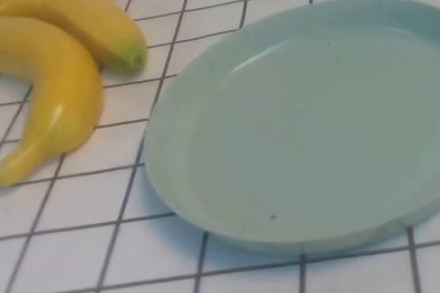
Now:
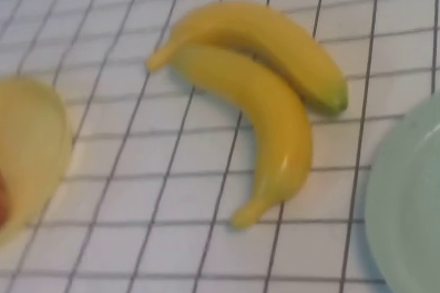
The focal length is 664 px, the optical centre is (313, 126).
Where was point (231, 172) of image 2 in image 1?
[7, 141]
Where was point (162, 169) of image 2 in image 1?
out of view
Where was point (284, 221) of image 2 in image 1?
[60, 177]
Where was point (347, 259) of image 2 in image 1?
[127, 201]
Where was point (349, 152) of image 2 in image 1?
[144, 107]
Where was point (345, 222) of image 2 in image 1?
[129, 167]
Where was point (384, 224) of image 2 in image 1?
[169, 159]
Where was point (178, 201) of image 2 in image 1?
out of view
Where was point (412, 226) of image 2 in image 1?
[202, 159]
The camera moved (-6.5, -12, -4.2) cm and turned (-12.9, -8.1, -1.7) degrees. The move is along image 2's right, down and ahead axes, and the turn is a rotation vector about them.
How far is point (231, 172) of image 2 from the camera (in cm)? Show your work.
Match in image 1: (7, 141)
Lens distortion: small
Corrected for the turn = (7, 141) rotated by (12.9, 8.1, 1.7) degrees = (112, -15)
Disparity in y = -15 - 172 = -187 px
Pixels from centre = -15 - 126 = -141 px
Depth = (focal length × move down - pixels from centre × move ahead) / disparity = (664 × (-12) - (-141) × (-4.2)) / (-187) = (-7968 - 592.2) / (-187) = -8560.2 / (-187) = 45.8 cm
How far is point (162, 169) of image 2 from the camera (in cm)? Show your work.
Match in image 1: out of view, so can't triangulate
Depth by eye ≈ 47.5 cm
